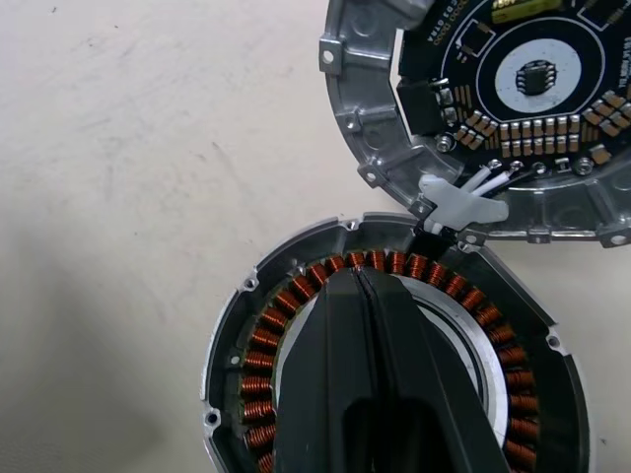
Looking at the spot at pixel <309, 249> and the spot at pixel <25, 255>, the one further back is the spot at pixel <25, 255>.
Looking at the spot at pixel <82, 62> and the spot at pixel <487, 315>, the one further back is the spot at pixel <82, 62>.
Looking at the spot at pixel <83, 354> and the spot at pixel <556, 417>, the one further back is the spot at pixel <83, 354>.
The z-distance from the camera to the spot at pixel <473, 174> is 4.1 in.
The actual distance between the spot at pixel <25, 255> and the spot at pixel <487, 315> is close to 6.1 in.
